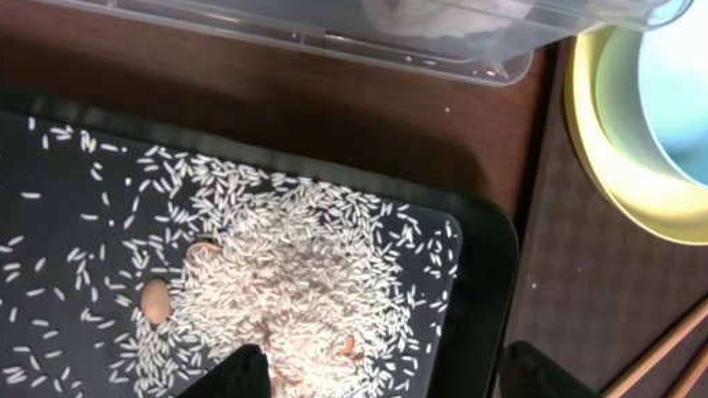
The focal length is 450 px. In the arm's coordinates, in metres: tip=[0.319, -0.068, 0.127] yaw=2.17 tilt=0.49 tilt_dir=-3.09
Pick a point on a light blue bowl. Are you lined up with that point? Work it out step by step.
Light blue bowl: pixel (707, 114)
Spot straight below the gripper: (308, 264)
Gap right in the picture ≈ 0.244 m
Gap up in the picture ≈ 0.086 m
Picture right, in the arm's axes = (cos(yaw), sin(yaw)) = (cos(2.17), sin(2.17)) = (-0.564, 0.826)
Picture up, in the arm's axes = (-sin(yaw), cos(yaw)) = (-0.826, -0.564)
Move = gap right × picture right + gap up × picture up = 0.244 × (-0.564, 0.826) + 0.086 × (-0.826, -0.564) = (-0.209, 0.153) m
Target = tip + move = (0.319, -0.068) + (-0.209, 0.153) = (0.110, 0.085) m
Distance to move = √((-0.209)² + 0.153²) = 0.259 m
Lined up (within 0.02 m)? 0.259 ≥ 0.02, so no
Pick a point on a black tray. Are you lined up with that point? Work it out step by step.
Black tray: pixel (460, 383)
Spot straight below the gripper: (308, 264)
Gap right in the picture ≈ 0.080 m
Gap up in the picture ≈ -0.064 m
Picture right, in the arm's axes = (cos(yaw), sin(yaw)) = (cos(2.17), sin(2.17)) = (-0.564, 0.826)
Picture up, in the arm's axes = (-sin(yaw), cos(yaw)) = (-0.826, -0.564)
Move = gap right × picture right + gap up × picture up = 0.080 × (-0.564, 0.826) + (-0.064) × (-0.826, -0.564) = (0.008, 0.102) m
Target = tip + move = (0.319, -0.068) + (0.008, 0.102) = (0.327, 0.034) m
Distance to move = √(0.008² + 0.102²) = 0.102 m
Lined up (within 0.02 m)? 0.102 ≥ 0.02, so no
